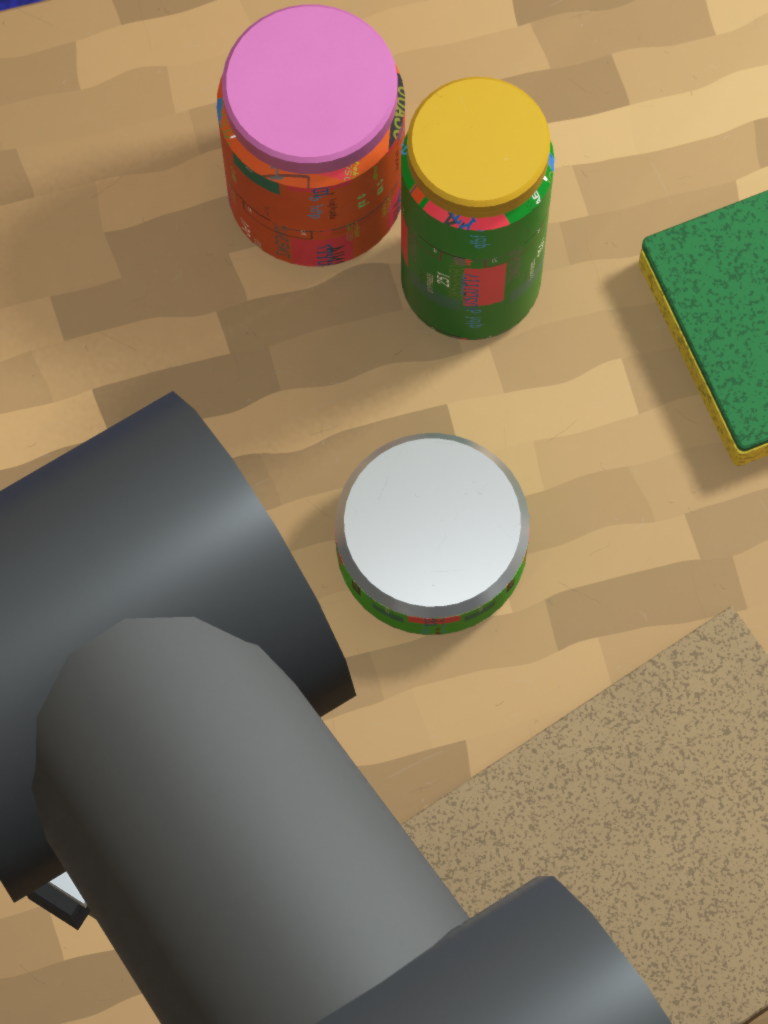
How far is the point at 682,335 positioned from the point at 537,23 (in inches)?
7.01

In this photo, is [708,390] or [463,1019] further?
[708,390]

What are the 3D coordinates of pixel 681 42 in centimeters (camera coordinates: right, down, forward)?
(14.0, -22.1, 142.4)

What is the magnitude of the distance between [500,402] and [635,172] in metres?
0.131

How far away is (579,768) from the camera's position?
128.9cm

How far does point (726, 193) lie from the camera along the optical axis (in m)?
1.400

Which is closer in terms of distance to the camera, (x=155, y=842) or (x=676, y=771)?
(x=155, y=842)

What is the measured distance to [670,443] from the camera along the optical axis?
1.361 m

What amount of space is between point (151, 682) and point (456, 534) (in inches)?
21.93

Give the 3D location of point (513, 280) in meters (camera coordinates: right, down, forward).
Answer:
(0.056, -0.101, 1.317)

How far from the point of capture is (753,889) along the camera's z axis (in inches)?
50.10

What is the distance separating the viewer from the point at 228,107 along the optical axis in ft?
4.239

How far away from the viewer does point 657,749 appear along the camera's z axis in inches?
50.85

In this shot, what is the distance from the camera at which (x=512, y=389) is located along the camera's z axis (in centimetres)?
137.0

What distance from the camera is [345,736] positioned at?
1319 mm

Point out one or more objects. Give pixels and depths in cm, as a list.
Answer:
- can (432, 533): 131.2 cm

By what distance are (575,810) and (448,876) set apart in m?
0.061
